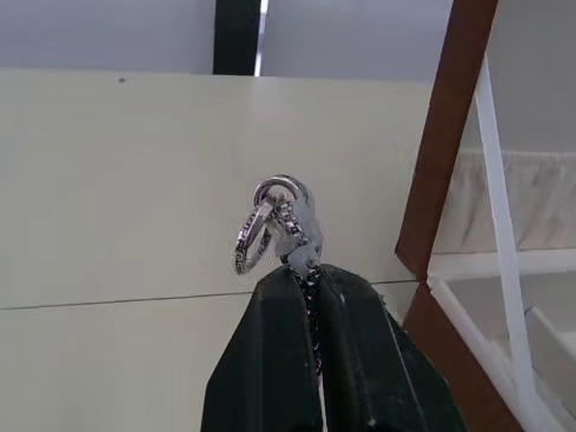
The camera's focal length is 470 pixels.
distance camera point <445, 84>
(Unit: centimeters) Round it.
Around 21 centimeters.
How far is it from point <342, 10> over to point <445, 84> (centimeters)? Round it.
Looks like 67 centimeters.
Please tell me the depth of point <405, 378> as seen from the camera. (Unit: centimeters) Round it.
Looks like 6 centimeters.
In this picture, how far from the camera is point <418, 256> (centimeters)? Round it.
I'd say 24 centimeters.
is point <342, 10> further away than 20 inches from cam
yep
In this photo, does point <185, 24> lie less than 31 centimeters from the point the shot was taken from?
nope
